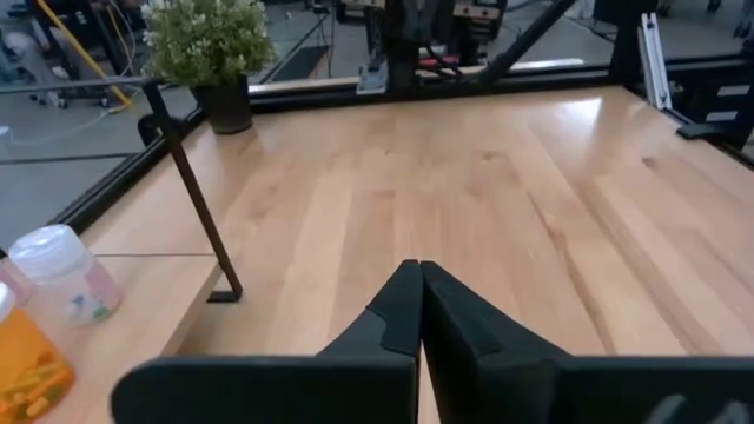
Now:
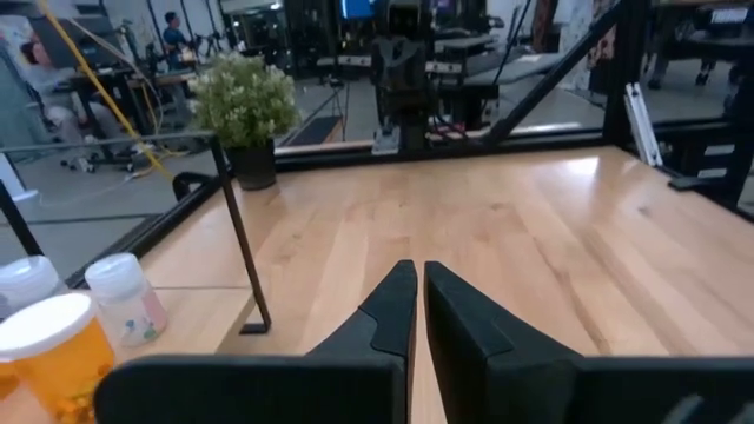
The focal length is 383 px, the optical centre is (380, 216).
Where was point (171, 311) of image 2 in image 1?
[125, 285]
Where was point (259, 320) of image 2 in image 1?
[228, 288]
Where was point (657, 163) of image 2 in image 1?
[666, 106]
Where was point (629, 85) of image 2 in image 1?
[645, 15]
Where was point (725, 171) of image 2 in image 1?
[735, 114]
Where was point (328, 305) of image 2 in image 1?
[304, 269]
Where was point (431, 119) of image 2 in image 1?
[423, 51]
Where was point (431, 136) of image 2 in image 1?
[422, 72]
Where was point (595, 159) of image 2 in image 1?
[598, 101]
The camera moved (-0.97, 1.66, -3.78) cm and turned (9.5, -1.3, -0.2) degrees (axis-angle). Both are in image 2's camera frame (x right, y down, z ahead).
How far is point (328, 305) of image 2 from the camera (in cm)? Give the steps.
Match in image 1: (304, 269)
Lens distortion: small
With the camera's turn undone = (304, 269) rotated by (-9.5, 1.3, 0.2) degrees = (310, 335)
Shift in y = 335 - 305 = 30 px
Pixels from centre = 335 - 216 = 119 px
Depth = (focal length * move down - pixels from centre * move ahead) / shift = (383 * 1.66 - 119 * (-3.78)) / 30 = (635.78 - (-449.82)) / 30 = 1085.6 / 30 = 36.2 cm
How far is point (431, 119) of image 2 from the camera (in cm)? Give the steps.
Match in image 1: (423, 51)
Lens distortion: small
With the camera's turn undone = (423, 51) rotated by (-9.5, 1.3, 0.2) degrees = (430, 122)
Shift in y = 122 - 119 = 3 px, too small to triangulate
Estimated depth ~ 73.9 cm
